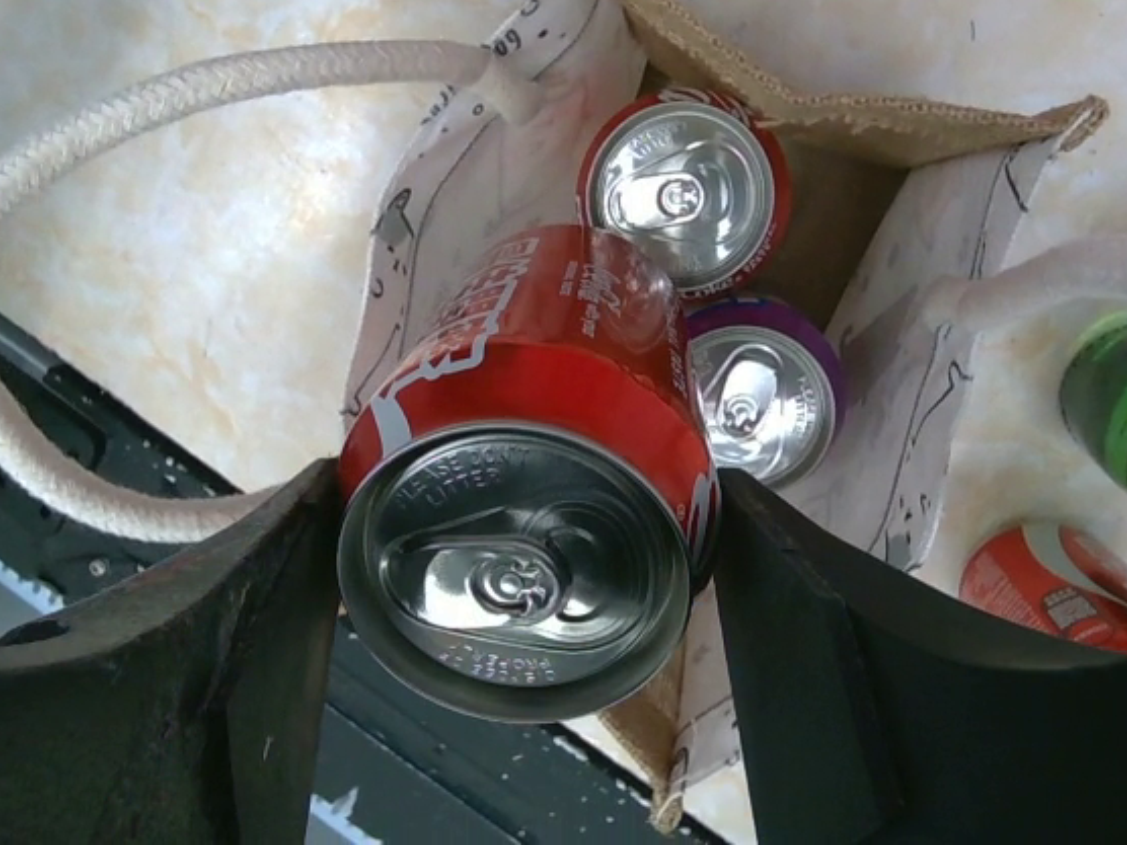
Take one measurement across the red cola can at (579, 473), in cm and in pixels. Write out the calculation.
Physical size ≈ 5.8 cm
Edge pixels: (341, 473), (714, 473)
Apparent size = 714 - 341 = 373 px
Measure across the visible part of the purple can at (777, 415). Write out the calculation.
Physical size ≈ 5.7 cm
Edge pixels: (753, 298), (791, 483)
Apparent size = sqrt((791 - 753)^2 + (483 - 298)^2) = 189 px
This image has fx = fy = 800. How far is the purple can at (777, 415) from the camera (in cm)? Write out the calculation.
Distance from the camera = focal length * physical size / apparent size = 800 * 5.7 / 189 = 24.1 cm
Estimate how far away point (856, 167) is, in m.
0.322
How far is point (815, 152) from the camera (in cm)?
32.4
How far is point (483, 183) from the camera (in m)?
0.245
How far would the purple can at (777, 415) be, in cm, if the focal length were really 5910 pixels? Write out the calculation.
Distance from the camera = focal length * physical size / apparent size = 5910 * 5.7 / 189 = 178.2 cm
